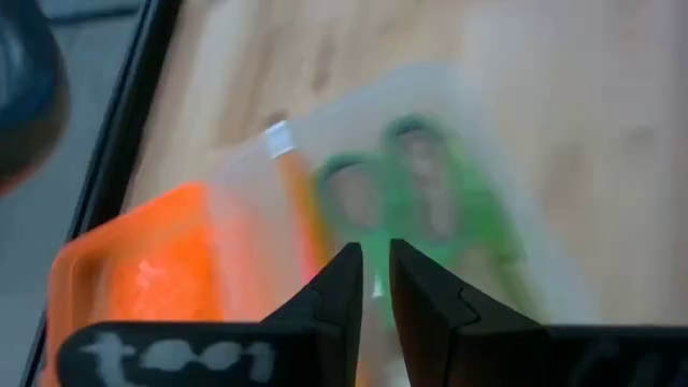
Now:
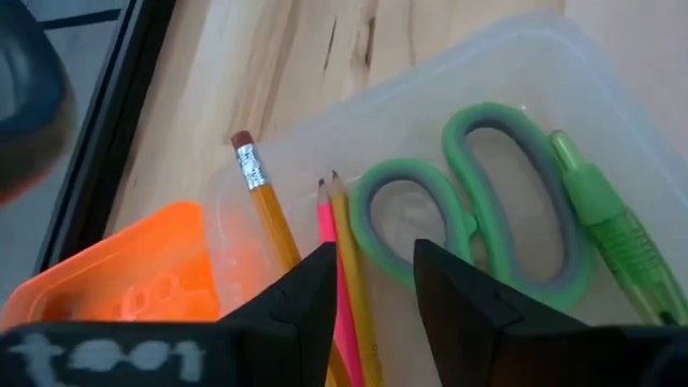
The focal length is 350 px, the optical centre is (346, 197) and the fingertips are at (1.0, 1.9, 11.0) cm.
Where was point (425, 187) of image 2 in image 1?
[367, 171]
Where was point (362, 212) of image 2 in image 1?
[323, 189]
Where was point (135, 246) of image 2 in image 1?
[151, 220]
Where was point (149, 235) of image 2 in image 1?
[163, 211]
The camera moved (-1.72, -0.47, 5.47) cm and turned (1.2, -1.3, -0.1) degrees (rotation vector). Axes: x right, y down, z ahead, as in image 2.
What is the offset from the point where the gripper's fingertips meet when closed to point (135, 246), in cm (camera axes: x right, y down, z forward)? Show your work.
Same point in image 1: (151, 220)
Lens distortion: small
Without the rotation = (151, 220) rotated by (-1.2, 1.3, 0.1) degrees = (161, 227)
Shift in x = 161 - 135 = 26 px
Pixels from centre = 161 - 346 = -185 px
Depth = (focal length × move right - pixels from centre × move ahead) / shift = (350 × (-1.72) - (-185) × 5.47) / 26 = (-602 - (-1011.95)) / 26 = 409.95 / 26 = 15.8 cm
Right of the camera = (x - centre x) × depth / focal length = (135 - 346) × 15.8 / 350 = -9.5 cm
Down from the camera = (y - centre y) × depth / focal length = (246 - 197) × 15.8 / 350 = 2.2 cm
Offset = (right, down, depth) - fingertips = (-9.5, 2.2, 15.8) - (1.0, 1.9, 11.0) = (-10.5, 0.3, 4.8) cm
Between the fingers? no
